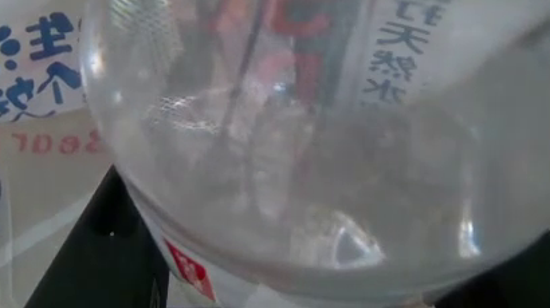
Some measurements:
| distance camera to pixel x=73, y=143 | 23 centimeters. |
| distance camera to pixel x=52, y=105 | 23 centimeters. |
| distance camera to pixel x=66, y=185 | 22 centimeters. |
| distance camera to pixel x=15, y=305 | 18 centimeters. |
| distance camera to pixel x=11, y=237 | 20 centimeters. |
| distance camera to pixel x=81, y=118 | 23 centimeters. |
